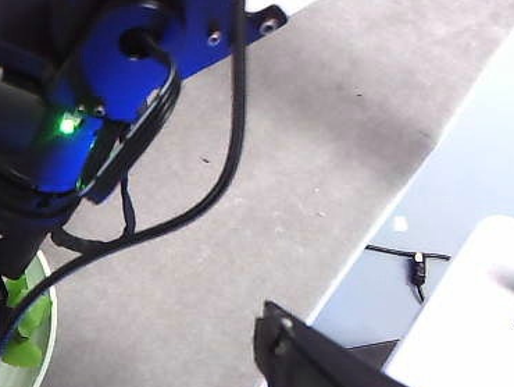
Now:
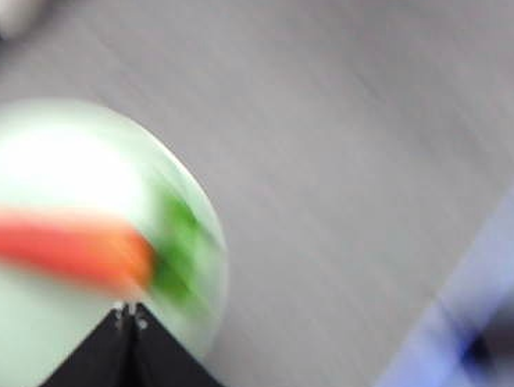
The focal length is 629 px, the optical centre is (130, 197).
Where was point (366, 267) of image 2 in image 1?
[191, 320]
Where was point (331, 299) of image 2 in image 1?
[159, 353]
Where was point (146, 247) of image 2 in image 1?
out of view
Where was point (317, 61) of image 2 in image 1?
hidden
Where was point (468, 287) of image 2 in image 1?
hidden
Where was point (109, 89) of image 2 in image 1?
out of view
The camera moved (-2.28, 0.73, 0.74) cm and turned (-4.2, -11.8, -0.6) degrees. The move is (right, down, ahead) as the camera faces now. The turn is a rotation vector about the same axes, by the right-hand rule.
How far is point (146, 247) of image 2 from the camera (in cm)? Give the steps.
Match in image 1: out of view, so can't triangulate
Estimated depth ≈ 40.7 cm
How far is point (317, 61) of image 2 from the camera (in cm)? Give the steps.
Match in image 1: hidden, so can't triangulate
Estimated depth ≈ 47.0 cm
